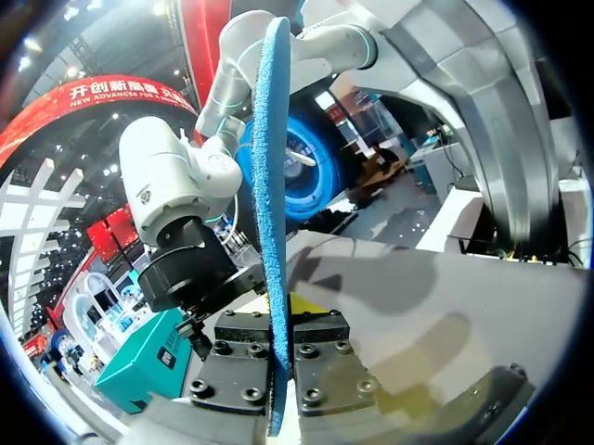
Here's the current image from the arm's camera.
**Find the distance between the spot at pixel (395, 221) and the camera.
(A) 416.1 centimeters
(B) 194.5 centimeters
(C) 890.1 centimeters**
B

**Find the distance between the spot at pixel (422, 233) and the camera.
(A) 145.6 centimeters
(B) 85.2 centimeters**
A

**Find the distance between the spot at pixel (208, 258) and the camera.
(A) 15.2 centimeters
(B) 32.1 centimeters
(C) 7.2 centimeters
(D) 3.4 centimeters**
A

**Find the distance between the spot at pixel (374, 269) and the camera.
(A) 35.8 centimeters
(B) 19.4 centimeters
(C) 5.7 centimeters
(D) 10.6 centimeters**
A

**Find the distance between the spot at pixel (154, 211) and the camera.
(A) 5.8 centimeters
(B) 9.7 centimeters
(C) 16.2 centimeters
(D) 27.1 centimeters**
C

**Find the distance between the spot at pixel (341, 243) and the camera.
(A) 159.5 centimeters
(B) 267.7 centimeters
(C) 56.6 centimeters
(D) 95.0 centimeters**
C

